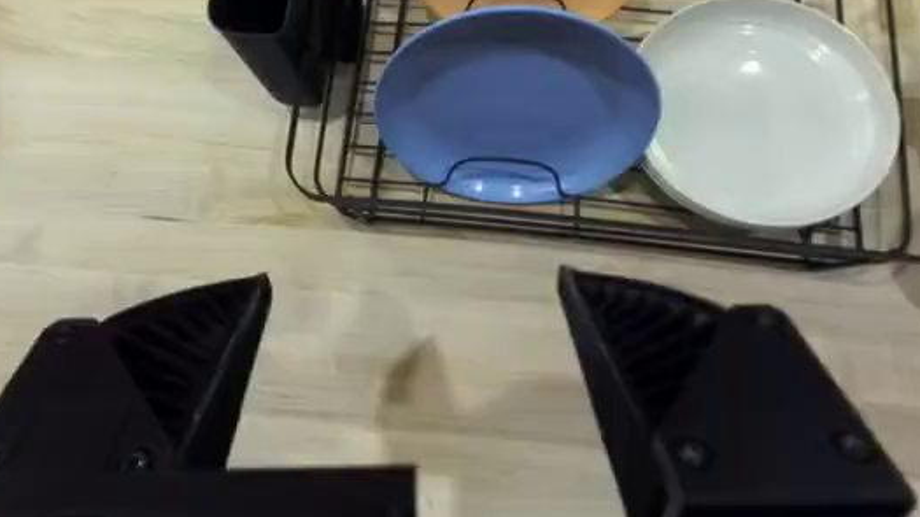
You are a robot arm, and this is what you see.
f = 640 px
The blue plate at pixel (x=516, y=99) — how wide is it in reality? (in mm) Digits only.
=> 172
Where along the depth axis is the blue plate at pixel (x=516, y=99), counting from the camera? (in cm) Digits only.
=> 41
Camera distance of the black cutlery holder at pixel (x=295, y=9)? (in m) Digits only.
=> 0.40
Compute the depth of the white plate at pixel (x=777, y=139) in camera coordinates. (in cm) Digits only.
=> 45
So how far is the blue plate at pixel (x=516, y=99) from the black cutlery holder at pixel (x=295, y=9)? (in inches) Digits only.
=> 6
